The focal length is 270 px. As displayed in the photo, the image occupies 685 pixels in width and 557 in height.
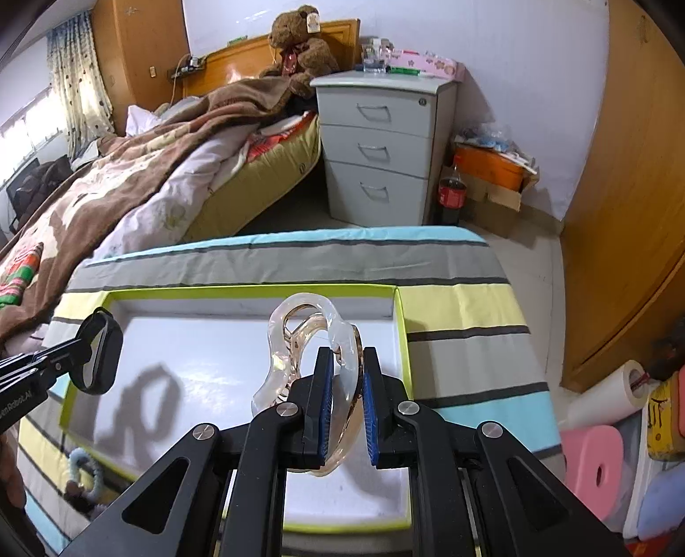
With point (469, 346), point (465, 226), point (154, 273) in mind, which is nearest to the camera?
point (469, 346)

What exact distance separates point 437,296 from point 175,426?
22.8 centimetres

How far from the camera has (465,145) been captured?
87.5cm

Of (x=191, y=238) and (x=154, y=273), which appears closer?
(x=154, y=273)

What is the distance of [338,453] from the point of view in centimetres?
9.9

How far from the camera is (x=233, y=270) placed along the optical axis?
0.247 metres

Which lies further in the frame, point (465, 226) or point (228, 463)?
point (465, 226)

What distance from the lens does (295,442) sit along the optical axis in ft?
0.217

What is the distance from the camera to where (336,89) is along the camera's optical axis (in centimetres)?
68.9

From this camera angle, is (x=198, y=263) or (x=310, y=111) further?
(x=310, y=111)

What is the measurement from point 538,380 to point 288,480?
0.615ft

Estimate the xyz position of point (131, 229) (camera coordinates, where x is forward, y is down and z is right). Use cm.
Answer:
(43.3, -10.6, -43.5)

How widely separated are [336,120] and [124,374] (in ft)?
2.815

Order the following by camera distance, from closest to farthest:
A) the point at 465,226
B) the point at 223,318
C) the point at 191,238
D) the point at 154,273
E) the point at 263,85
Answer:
the point at 223,318 → the point at 154,273 → the point at 191,238 → the point at 263,85 → the point at 465,226

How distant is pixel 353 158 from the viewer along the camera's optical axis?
33.65 inches

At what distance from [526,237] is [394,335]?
1126 mm

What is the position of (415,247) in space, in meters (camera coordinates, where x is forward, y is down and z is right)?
(0.253, -0.030, 0.069)

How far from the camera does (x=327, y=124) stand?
796 millimetres

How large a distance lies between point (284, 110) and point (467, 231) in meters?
0.863

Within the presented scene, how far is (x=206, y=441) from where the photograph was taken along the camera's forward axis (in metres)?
0.059

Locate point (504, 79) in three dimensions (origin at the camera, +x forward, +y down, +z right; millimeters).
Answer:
(717, -798, 635)

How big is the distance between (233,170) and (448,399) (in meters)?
0.741

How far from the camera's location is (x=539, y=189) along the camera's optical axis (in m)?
0.944
